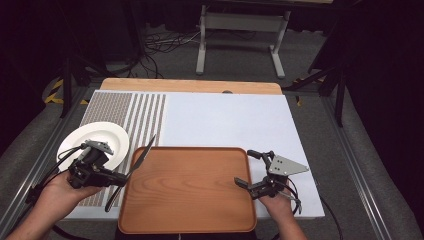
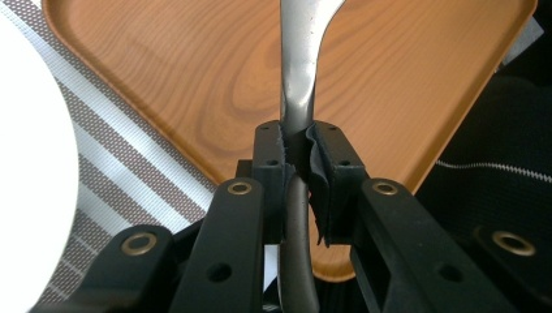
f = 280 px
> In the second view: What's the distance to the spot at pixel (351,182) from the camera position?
0.078 m.
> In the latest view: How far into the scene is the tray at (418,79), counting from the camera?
0.250 m.
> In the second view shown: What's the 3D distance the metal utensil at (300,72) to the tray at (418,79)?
0.203 m.
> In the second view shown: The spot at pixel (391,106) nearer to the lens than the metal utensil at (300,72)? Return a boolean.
False
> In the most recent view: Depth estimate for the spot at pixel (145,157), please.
0.175 m.
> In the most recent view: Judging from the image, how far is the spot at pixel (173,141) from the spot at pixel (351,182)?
0.128 m.
